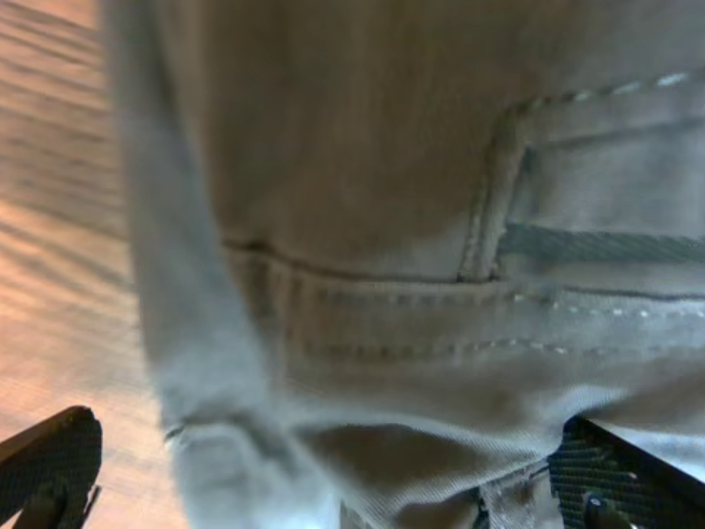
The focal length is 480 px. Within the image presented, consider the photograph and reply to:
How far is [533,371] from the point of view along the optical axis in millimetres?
102

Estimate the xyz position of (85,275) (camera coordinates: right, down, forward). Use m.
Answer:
(-0.062, 0.003, 0.107)

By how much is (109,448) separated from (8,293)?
0.184 ft

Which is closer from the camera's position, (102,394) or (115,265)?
(115,265)

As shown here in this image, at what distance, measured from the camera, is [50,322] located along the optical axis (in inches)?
4.52

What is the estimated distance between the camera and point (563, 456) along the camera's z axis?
0.309 feet

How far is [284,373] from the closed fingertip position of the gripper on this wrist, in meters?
0.02

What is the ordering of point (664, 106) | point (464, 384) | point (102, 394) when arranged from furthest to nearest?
1. point (102, 394)
2. point (464, 384)
3. point (664, 106)

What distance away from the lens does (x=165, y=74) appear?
84 mm

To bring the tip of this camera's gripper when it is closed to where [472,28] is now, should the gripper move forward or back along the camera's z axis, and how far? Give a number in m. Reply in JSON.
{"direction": "back", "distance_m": 0.017}

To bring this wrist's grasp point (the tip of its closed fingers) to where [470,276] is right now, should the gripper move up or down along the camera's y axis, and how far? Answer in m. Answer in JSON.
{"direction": "up", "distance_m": 0.031}

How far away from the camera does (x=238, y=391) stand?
0.395 feet

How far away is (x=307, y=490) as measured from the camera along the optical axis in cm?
13.8

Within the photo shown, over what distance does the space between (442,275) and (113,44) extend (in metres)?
0.07

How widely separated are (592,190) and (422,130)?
33 mm

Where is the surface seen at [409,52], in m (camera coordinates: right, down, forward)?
(0.009, -0.035, 0.080)

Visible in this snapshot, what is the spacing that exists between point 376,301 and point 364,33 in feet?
0.17

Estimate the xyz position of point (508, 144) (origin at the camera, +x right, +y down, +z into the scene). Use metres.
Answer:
(0.028, -0.021, 0.087)

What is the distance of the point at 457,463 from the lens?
0.11m

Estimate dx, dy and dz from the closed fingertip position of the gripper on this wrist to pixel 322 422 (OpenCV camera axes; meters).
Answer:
(-0.002, 0.004, 0.019)

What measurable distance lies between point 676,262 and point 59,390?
0.15 meters

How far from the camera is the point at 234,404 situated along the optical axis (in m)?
0.12

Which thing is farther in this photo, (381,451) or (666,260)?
(381,451)

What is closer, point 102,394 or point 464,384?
point 464,384

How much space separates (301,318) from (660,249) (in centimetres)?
7.2

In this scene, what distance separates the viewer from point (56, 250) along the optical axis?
0.10 metres

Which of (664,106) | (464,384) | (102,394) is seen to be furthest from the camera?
(102,394)
